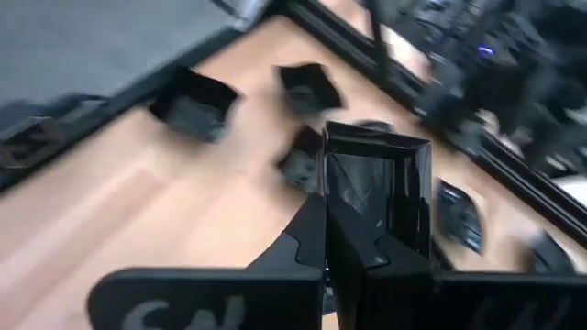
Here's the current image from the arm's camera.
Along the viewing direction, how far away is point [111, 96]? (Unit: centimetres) Approx. 34.0 cm
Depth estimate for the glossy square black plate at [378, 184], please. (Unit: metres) Approx. 0.126 m
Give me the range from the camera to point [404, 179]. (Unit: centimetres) Approx. 12.8 cm
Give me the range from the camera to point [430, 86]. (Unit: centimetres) Approx. 54.1 cm
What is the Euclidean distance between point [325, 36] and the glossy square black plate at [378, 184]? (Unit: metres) Approx. 0.461 m
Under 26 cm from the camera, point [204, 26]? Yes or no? No
